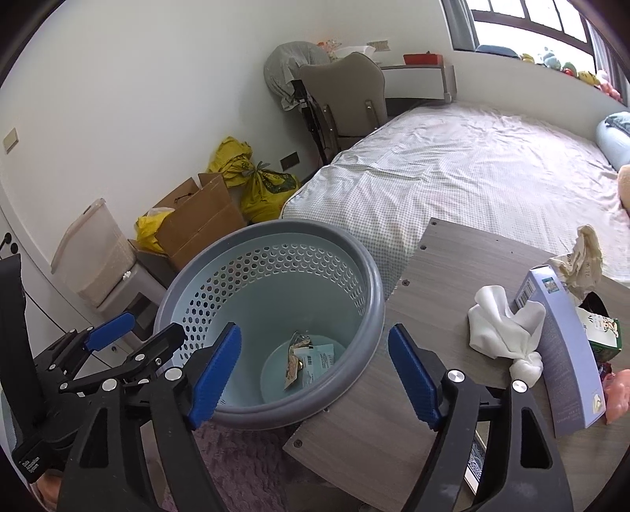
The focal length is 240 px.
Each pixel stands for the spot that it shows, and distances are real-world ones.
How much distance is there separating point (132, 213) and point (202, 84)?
0.782 metres

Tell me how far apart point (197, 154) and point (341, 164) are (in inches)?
34.31

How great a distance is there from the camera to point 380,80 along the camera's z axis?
2.806 ft

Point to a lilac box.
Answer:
(563,355)

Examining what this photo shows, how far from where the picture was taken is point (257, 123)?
4.237 feet

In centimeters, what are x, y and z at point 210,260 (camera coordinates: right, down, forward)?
(-15.1, -0.4, 32.5)

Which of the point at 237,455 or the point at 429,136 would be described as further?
the point at 429,136

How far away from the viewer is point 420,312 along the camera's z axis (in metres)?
0.209

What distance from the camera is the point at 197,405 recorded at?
6.4 centimetres

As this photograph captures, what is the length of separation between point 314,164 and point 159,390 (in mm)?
1895

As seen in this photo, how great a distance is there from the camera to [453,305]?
202 millimetres

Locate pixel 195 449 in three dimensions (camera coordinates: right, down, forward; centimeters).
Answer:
(-3.2, 4.9, 4.4)

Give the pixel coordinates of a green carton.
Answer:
(603,335)

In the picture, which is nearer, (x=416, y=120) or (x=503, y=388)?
(x=503, y=388)

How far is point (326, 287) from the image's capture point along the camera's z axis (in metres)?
0.364

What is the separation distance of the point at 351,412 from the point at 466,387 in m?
0.127

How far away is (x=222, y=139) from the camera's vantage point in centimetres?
116.5

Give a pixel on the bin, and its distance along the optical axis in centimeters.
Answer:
[299,229], 32.5 centimeters

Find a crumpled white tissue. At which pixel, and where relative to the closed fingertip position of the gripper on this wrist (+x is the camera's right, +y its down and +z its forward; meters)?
[504,331], offset (0.152, 0.018, 0.016)

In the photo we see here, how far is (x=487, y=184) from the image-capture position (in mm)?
460

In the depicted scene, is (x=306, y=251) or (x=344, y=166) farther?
(x=344, y=166)

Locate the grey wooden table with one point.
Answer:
(453, 276)
